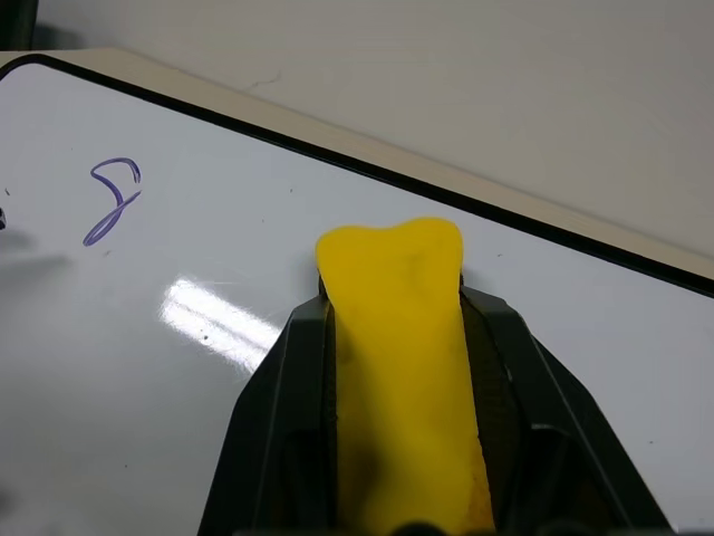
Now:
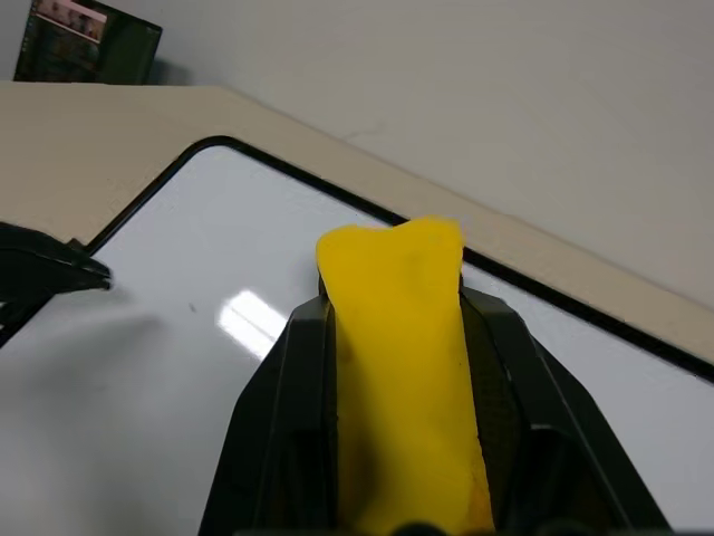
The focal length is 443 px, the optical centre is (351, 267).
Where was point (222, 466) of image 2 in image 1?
on the gripper
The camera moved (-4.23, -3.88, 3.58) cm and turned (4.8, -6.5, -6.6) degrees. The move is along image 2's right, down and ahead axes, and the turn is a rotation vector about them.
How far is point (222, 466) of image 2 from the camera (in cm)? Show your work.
In image 1: it moves with the camera, so can't triangulate
Estimated depth ≈ 6.0 cm
